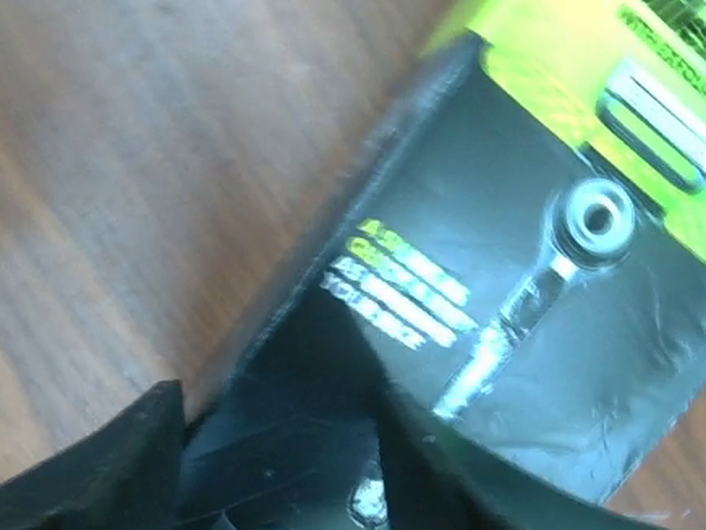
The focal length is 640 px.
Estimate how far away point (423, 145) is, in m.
0.134
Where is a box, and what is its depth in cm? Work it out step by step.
Location: (556, 242)
Endpoints: (355, 174), (692, 399)
Size in the image = sqrt((692 - 355)^2 + (399 - 174)^2) = 405 px
Real size ≈ 9.8 cm
Depth = focal length * real size / size in the image = 640 * 9.8 / 405 = 15.5 cm
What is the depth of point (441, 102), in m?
0.133
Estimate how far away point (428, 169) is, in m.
0.135
